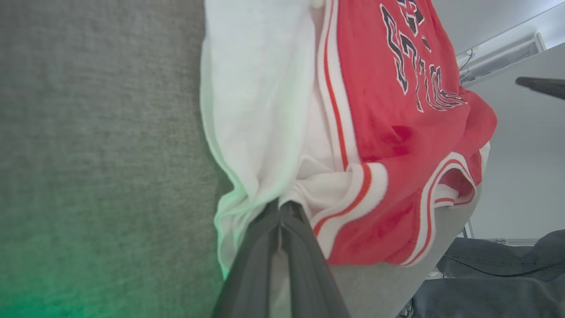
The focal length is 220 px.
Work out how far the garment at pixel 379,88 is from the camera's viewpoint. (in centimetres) The garment at pixel 379,88 sits about 15.2 cm away.
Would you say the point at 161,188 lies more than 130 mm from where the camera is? Nope
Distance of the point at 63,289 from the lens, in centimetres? 5.2 cm.
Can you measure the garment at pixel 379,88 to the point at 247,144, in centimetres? ~11.4 cm
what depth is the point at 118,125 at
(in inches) Roughly 2.4 in from the viewpoint.
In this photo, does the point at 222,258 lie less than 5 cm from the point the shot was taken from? Nope
